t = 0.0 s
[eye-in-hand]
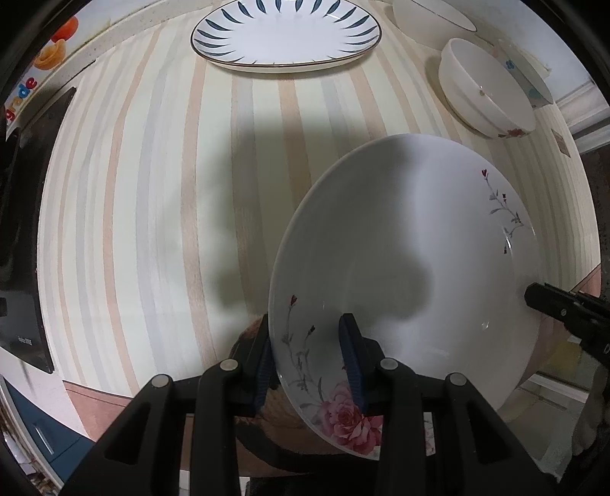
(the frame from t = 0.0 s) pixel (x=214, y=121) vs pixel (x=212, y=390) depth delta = 3.7 inches
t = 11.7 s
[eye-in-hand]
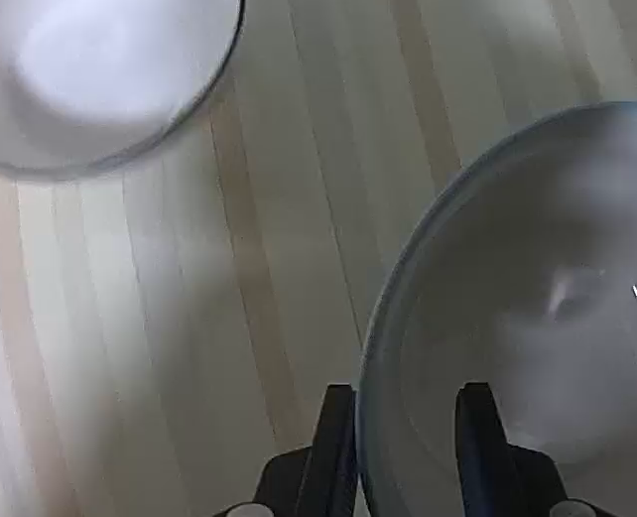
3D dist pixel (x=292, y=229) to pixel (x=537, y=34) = 5.7 inches
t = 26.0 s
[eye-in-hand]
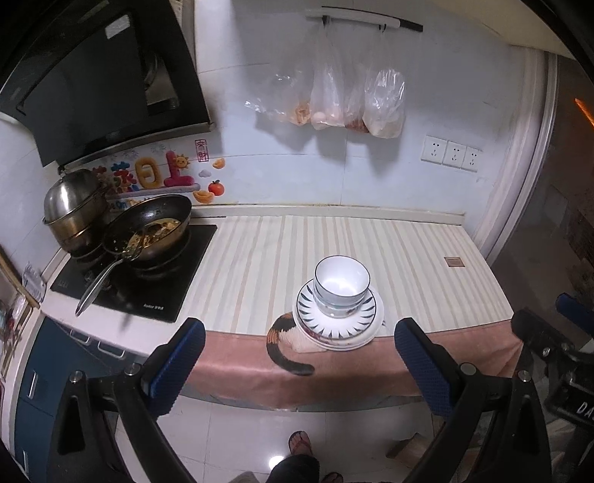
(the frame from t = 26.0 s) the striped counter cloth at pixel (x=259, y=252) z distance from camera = 27.0 inches
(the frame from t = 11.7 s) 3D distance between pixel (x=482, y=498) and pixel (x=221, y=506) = 6.0 inches
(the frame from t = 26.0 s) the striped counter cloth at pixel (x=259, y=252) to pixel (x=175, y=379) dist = 24.3 inches
